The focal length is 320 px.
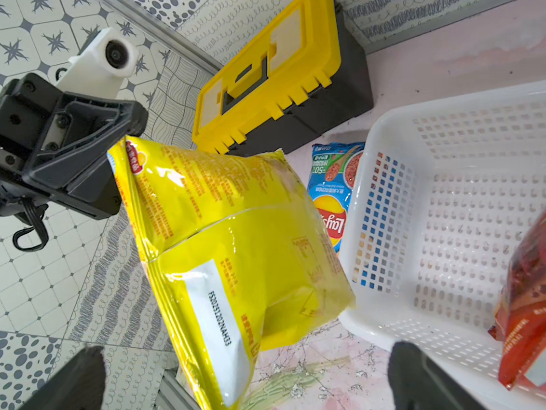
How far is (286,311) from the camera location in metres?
0.200

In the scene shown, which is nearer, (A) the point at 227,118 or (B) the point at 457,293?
(B) the point at 457,293

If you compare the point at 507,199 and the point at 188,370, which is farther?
the point at 507,199

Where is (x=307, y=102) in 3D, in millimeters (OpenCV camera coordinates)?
(55, -162, 539)

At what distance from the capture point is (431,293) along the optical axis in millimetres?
443

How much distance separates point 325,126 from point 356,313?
347 mm

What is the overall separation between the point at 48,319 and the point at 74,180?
580mm

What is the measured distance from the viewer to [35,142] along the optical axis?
0.209 m

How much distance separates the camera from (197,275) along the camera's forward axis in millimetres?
179

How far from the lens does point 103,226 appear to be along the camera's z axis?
69.7 centimetres

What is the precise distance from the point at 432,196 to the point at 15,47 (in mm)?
784

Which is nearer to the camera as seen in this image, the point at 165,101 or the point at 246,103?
the point at 246,103

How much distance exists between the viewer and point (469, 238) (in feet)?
1.403

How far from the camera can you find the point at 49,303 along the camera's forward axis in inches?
24.99

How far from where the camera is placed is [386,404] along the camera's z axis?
444 millimetres

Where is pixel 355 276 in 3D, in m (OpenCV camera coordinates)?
(0.100, 0.081, 0.424)

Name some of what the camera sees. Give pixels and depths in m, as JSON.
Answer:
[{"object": "toolbox", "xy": [276, 75], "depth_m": 0.524}]

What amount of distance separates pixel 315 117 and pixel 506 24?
0.293 meters
